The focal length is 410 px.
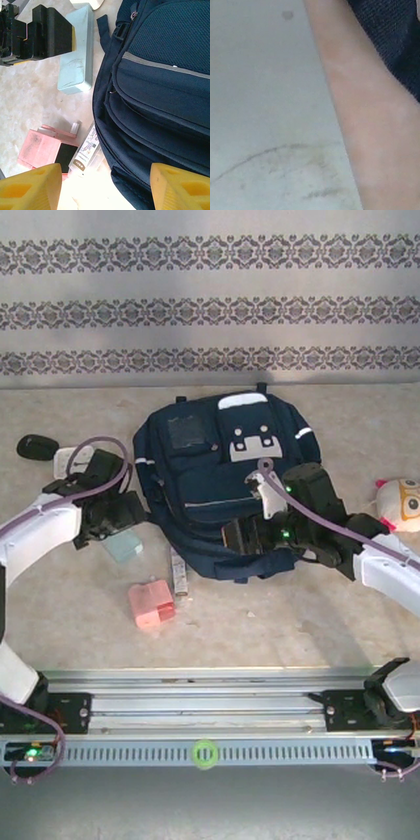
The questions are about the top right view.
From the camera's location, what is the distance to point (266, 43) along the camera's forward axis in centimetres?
12.8

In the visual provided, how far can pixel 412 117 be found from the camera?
0.173 metres

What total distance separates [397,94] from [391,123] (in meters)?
0.012

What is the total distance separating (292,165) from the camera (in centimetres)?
13.7

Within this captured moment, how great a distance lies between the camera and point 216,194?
13.1 centimetres

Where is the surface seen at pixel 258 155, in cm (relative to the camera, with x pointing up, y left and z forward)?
(-1.6, 1.8, 13.3)

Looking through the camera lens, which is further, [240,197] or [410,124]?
[410,124]

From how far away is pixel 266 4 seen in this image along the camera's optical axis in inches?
4.98

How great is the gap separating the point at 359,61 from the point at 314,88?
35mm

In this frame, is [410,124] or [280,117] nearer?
[280,117]

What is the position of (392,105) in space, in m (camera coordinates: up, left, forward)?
(0.000, -0.031, 0.170)

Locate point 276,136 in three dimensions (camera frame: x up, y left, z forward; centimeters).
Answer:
(-1.0, 1.3, 13.4)

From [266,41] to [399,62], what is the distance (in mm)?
62

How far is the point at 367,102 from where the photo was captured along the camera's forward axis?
16.7cm

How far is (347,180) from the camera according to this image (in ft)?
0.472

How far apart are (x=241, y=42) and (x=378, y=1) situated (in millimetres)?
57

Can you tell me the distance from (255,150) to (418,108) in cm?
7.5

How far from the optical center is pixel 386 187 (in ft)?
0.574

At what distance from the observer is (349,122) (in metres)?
0.167

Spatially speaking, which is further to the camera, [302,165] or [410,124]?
[410,124]
